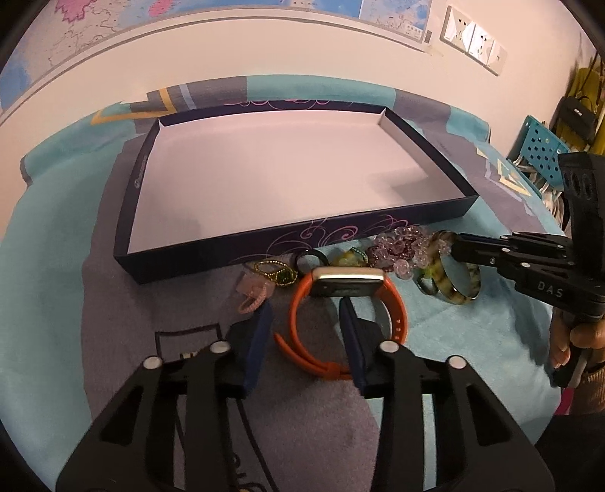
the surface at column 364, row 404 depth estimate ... 101 mm.
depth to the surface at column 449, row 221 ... 195 mm.
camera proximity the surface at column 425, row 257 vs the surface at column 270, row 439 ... The surface at column 270, row 439.
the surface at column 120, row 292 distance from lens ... 114 mm.
